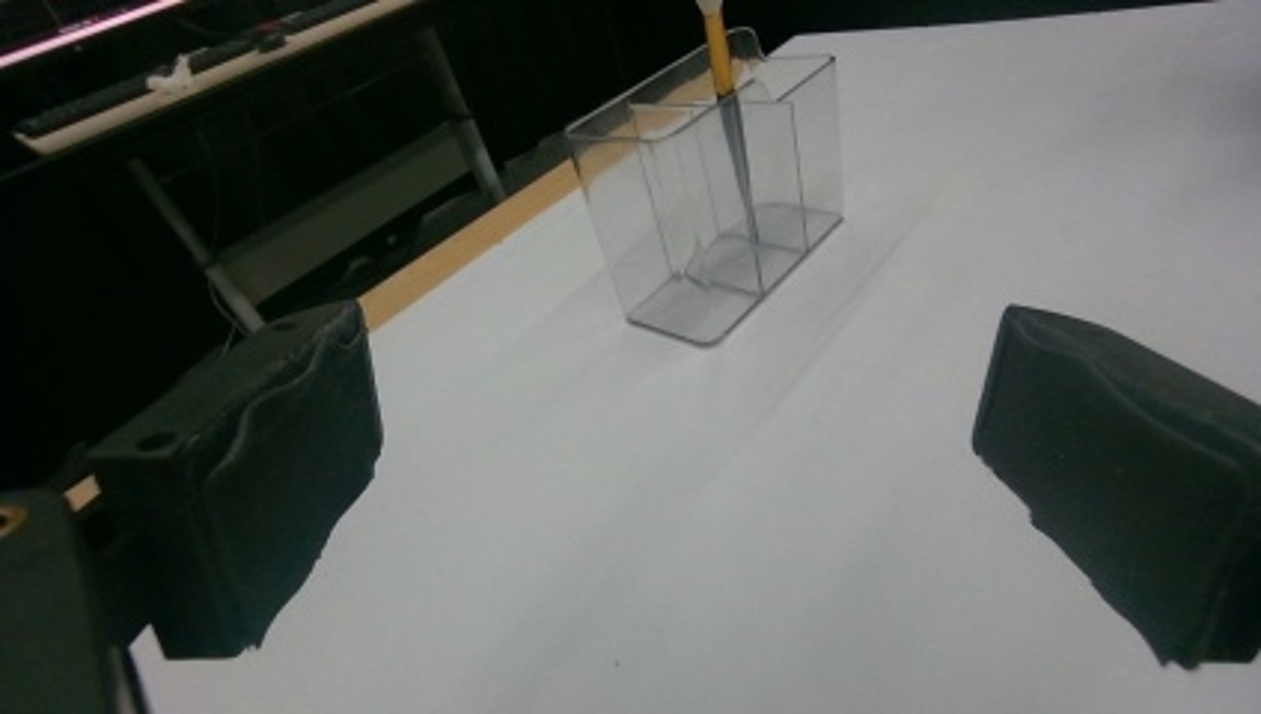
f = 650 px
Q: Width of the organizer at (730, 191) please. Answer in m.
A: 0.138 metres
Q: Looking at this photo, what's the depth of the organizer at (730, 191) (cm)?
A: 27.4 centimetres
